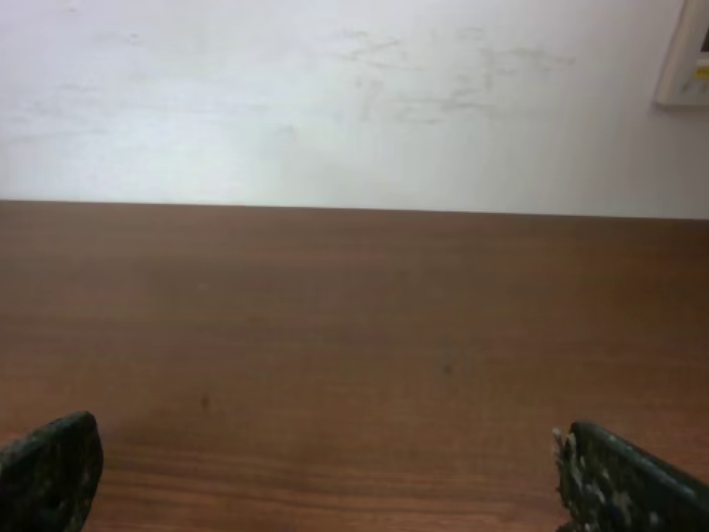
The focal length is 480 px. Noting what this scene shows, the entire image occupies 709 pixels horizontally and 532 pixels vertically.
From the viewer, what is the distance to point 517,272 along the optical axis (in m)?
0.49

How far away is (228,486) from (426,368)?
0.16m

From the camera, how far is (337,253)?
0.52 metres

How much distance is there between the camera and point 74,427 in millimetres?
84

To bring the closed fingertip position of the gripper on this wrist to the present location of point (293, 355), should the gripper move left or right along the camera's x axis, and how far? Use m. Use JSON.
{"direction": "left", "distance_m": 0.044}

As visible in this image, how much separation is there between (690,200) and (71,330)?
70.8 centimetres

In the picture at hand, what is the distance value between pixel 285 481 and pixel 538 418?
17.1 cm

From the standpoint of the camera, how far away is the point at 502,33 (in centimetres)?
52.3

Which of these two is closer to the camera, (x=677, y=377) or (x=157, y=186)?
(x=677, y=377)

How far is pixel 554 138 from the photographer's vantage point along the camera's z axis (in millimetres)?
578

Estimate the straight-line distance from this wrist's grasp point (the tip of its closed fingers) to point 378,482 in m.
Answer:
0.20

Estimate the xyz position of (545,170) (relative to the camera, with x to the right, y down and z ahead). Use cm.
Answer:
(23.5, -11.7, 59.8)

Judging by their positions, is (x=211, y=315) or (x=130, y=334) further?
(x=211, y=315)

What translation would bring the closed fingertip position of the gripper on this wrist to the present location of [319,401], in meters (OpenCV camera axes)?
(-0.020, 0.059, 0.236)

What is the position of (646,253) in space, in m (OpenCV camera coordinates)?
(0.322, -0.014, 0.539)

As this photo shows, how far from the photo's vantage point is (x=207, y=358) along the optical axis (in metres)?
0.36

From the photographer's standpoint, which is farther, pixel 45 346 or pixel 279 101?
pixel 279 101

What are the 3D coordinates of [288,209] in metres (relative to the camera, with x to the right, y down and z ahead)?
(-0.085, -0.073, 0.618)

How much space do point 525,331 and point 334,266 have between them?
7.61 inches

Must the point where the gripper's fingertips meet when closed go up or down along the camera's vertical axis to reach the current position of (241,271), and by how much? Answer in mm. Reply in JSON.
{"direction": "up", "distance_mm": 29}

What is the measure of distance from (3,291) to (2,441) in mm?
200

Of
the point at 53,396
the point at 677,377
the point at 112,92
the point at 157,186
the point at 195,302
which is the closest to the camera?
the point at 53,396

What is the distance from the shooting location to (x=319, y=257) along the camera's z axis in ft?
1.67

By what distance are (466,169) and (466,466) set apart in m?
0.40

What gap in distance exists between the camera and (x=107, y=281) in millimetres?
456

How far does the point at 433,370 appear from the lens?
1.190 ft

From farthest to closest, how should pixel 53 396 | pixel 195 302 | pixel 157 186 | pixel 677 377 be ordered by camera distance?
pixel 157 186, pixel 195 302, pixel 677 377, pixel 53 396
